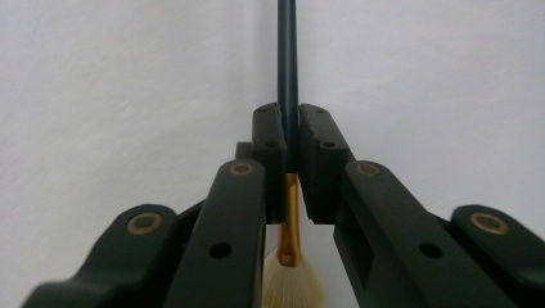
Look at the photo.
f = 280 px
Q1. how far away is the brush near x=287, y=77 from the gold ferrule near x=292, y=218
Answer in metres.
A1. 0.056 metres.

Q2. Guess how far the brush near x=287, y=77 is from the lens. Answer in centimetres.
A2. 11.3 centimetres.

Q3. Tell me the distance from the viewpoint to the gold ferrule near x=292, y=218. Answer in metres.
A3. 0.096 metres.

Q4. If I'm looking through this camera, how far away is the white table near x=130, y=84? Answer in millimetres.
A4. 121 millimetres.

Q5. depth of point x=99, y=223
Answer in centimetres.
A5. 11.9 centimetres.

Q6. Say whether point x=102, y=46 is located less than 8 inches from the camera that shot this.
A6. Yes.

